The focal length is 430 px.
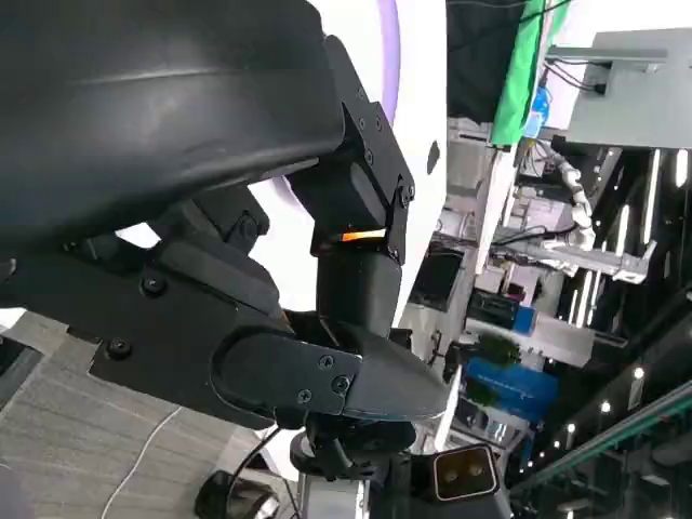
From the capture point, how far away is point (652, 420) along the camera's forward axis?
139.37 inches

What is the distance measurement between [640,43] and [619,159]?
14.796ft

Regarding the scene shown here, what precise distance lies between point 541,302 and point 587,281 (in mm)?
584

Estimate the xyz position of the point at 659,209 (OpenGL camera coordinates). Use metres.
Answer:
(3.224, 0.546, -4.419)

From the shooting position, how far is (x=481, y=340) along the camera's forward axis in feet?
18.03

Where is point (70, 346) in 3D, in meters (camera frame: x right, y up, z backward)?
(-0.718, -0.220, -1.078)

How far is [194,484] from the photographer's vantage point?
5.642 feet

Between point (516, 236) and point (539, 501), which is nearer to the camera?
point (516, 236)

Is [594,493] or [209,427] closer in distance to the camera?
[209,427]

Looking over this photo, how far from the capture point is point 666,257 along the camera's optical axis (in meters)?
4.39

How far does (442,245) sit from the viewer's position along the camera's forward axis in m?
2.96

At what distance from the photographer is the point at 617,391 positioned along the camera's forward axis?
425.8 centimetres

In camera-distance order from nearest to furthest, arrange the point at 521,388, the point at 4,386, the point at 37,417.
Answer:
the point at 4,386
the point at 37,417
the point at 521,388

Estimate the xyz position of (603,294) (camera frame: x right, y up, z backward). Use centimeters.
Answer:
(297.8, -40.0, -499.4)

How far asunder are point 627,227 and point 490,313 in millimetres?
1836

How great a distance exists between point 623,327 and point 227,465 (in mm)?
4677

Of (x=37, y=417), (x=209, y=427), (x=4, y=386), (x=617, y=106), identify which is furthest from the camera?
(x=209, y=427)

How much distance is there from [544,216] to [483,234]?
10.499ft

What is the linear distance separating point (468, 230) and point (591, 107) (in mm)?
1272

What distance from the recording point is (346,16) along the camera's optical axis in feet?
1.06

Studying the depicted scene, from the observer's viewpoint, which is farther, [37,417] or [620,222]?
[620,222]

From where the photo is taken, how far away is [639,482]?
381.0 cm

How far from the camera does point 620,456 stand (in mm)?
4141
